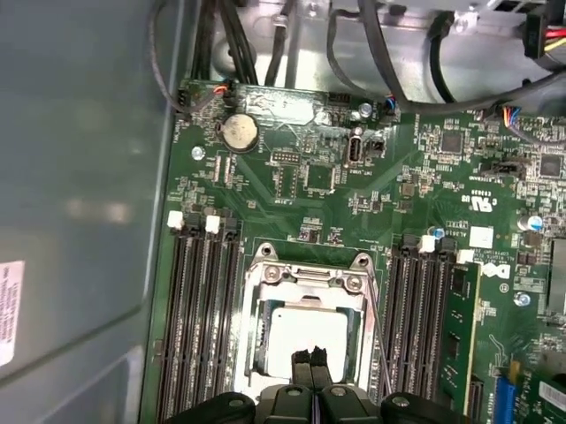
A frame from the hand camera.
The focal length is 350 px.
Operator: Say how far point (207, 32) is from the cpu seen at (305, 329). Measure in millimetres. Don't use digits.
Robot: One hundred ninety-one millimetres.
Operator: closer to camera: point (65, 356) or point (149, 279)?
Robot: Point (65, 356).
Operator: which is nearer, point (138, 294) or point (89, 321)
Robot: Point (89, 321).
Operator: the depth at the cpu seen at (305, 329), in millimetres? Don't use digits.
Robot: One hundred ninety-two millimetres.
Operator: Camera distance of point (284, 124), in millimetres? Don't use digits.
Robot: Two hundred four millimetres.
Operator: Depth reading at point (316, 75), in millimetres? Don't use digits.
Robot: Two hundred nineteen millimetres.
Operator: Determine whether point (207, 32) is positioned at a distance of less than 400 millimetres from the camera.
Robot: Yes.
